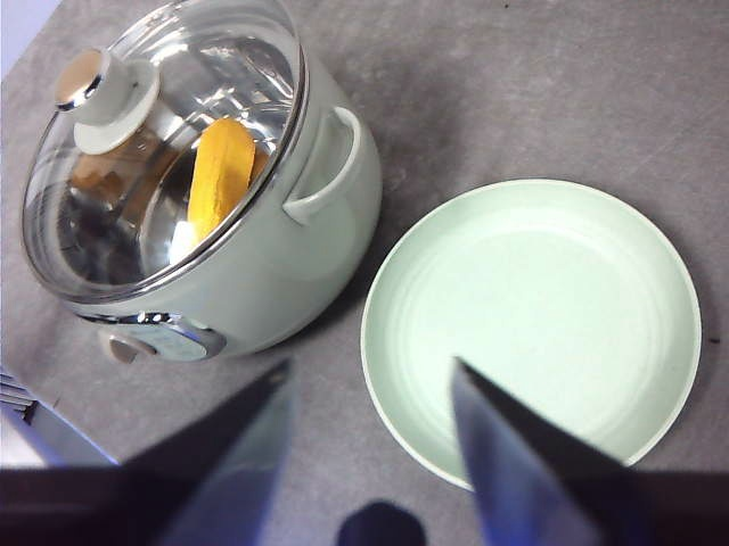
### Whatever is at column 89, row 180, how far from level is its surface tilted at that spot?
About 88°.

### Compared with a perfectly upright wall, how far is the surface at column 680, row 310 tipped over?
About 38°.

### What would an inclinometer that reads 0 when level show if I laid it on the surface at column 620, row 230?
About 44°.

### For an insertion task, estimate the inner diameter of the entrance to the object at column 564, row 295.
About 18.8 cm.

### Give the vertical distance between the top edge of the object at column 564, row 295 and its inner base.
About 2.3 cm.

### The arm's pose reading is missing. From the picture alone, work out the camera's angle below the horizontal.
About 55°.

